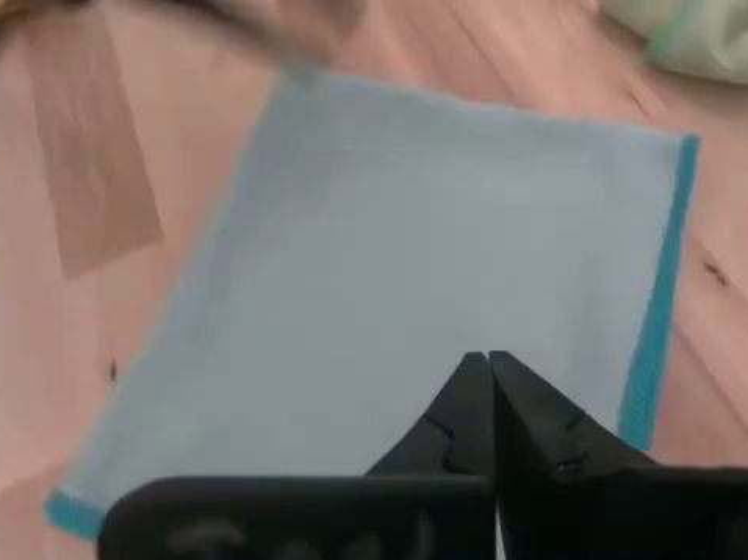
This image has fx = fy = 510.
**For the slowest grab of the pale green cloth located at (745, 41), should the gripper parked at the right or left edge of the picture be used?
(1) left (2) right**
1

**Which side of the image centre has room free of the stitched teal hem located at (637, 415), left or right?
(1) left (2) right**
1

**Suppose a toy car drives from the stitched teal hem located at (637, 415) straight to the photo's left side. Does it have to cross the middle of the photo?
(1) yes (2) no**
1

